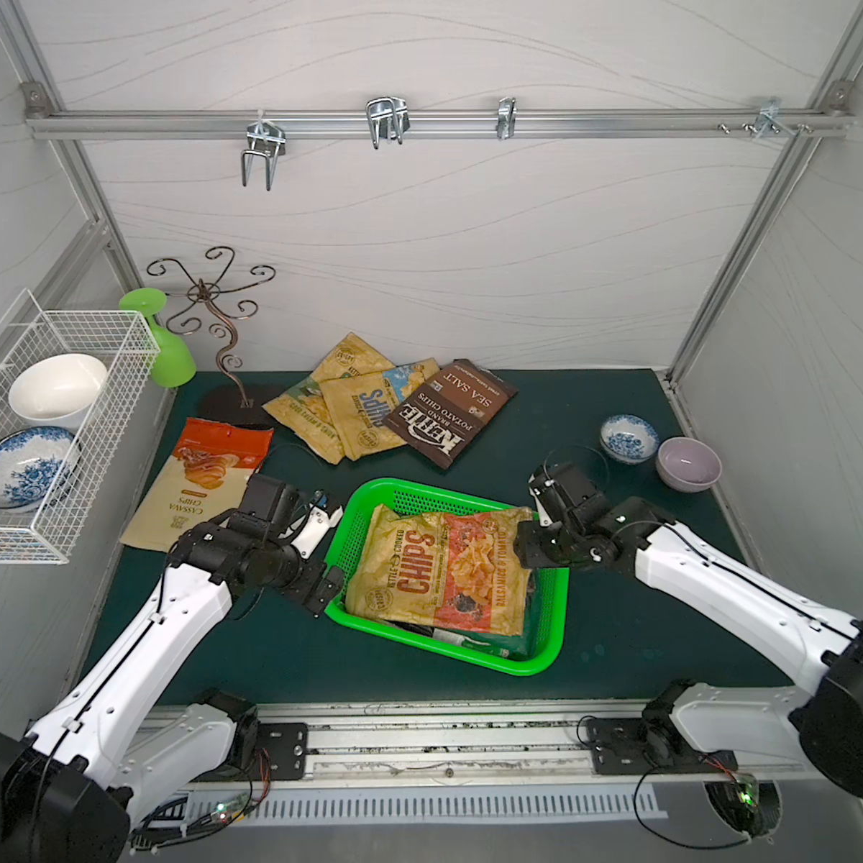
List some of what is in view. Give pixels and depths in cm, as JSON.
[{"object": "brown Kettle sea salt bag", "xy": [446, 416], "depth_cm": 113.4}, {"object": "brown metal scroll stand", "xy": [221, 402], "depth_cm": 116.5}, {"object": "gold chips bag", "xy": [350, 368], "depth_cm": 123.3}, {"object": "blue floral plate in rack", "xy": [28, 468], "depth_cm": 66.7}, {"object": "white bowl in rack", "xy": [55, 388], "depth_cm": 72.5}, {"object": "yellow blue chips bag", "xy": [341, 421], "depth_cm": 111.6}]
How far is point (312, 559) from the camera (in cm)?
70.0
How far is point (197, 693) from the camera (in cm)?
66.7
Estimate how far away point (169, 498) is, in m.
1.016
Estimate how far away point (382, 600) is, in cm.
84.9
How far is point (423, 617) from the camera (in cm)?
82.1
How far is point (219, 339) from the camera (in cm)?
100.7
